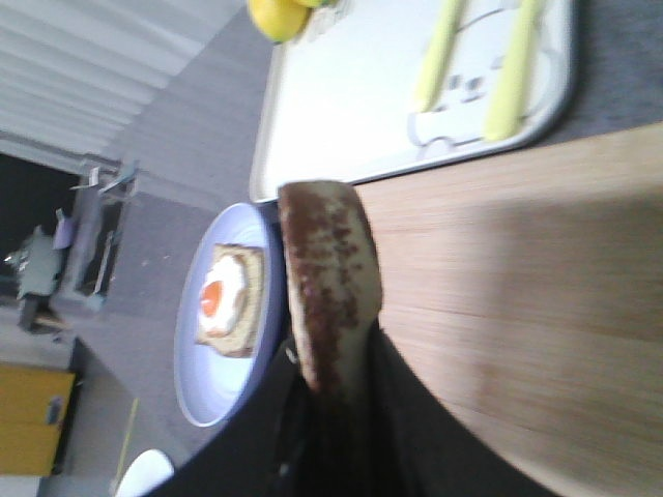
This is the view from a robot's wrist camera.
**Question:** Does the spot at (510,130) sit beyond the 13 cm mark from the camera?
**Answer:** Yes

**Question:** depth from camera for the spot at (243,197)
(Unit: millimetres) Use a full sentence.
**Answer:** The camera is separated from the spot at (243,197) by 609 mm.

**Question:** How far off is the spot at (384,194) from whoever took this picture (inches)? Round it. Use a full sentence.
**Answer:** Relative to the camera, the spot at (384,194) sits at a depth of 14 in.

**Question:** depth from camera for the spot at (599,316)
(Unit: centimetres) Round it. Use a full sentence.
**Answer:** The spot at (599,316) appears at a camera distance of 21 cm.

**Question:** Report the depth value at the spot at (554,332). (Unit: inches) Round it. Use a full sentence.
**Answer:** Seen from the camera, the spot at (554,332) lies at a depth of 9 in.

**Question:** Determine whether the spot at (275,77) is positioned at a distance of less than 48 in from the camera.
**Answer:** Yes

